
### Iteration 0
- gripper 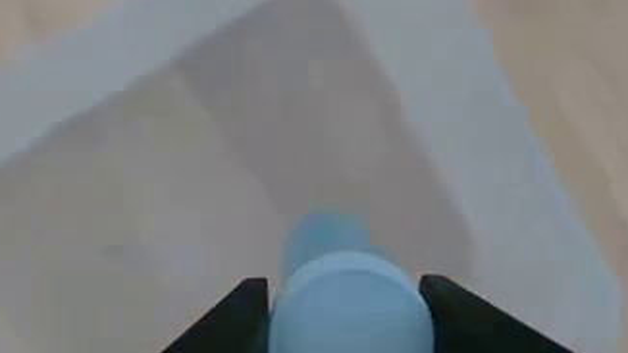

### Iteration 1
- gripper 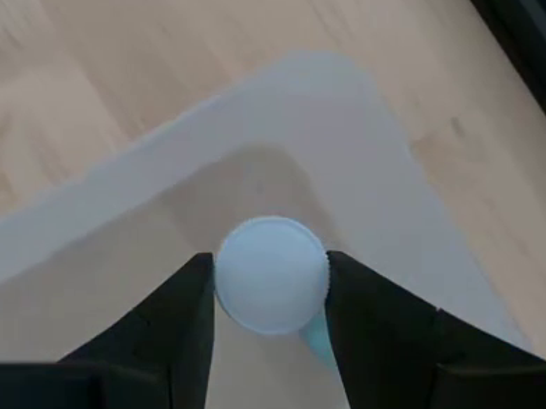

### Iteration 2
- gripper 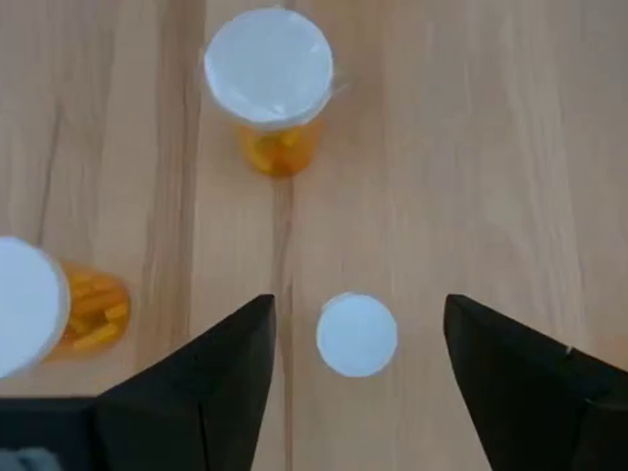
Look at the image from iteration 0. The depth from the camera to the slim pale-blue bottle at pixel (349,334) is 9 centimetres.
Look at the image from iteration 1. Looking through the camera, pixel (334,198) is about 18 centimetres away.
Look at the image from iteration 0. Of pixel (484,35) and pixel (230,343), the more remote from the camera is pixel (484,35).
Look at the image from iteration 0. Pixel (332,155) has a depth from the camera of 20 centimetres.
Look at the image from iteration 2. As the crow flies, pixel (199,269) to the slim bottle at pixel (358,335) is 9 centimetres.
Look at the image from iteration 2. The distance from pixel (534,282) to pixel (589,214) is 5 centimetres.
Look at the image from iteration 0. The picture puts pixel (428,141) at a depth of 20 centimetres.
